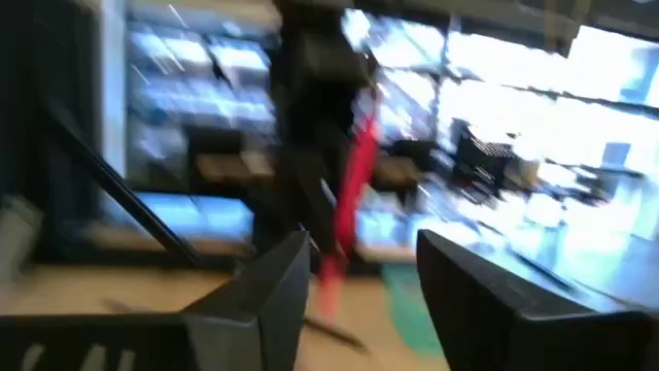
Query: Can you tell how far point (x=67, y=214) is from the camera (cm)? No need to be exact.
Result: 52 cm.
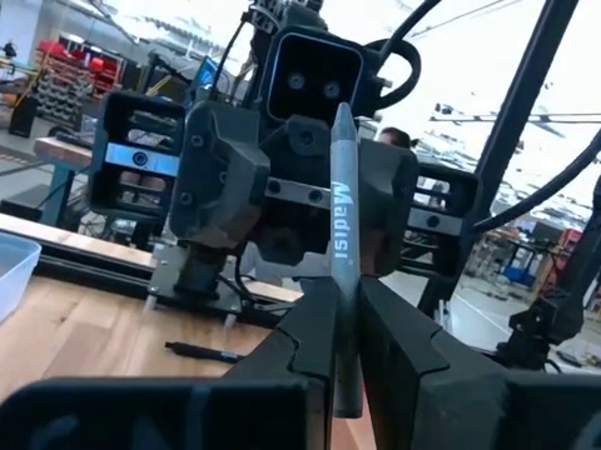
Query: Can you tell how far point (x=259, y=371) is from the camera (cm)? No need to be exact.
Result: 6 cm.
